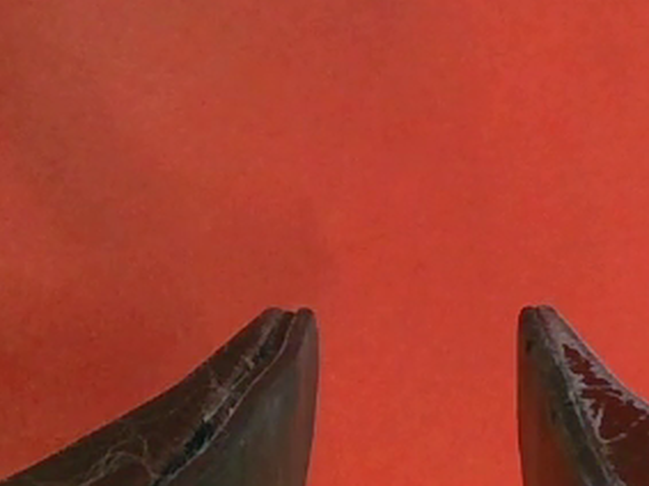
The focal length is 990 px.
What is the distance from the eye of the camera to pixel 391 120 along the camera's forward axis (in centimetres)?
22.0

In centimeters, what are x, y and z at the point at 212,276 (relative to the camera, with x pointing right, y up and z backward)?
(-2.2, -0.6, -20.9)

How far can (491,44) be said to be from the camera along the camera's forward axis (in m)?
0.227

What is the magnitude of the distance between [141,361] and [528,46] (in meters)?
0.113

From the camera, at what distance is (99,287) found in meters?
0.197

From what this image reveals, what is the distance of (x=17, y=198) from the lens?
18.3 centimetres

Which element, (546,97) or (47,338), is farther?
(546,97)

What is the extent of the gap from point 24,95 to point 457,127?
97 millimetres

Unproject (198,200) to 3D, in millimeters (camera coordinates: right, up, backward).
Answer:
(-24, 9, -202)

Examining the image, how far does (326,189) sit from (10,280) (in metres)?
0.066

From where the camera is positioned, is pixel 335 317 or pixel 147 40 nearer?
pixel 147 40

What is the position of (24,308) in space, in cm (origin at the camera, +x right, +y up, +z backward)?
(-5.4, -1.1, -19.1)

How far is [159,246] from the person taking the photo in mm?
201

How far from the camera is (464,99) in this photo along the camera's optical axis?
0.747 feet

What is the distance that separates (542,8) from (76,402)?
5.33 inches

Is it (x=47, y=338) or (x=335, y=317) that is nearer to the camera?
(x=47, y=338)

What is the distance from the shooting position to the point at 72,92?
0.182 meters

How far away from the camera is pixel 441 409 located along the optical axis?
0.820 feet

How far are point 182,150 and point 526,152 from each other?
0.292 feet

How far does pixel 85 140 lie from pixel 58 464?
0.104 m

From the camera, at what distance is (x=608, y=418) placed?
9.8cm
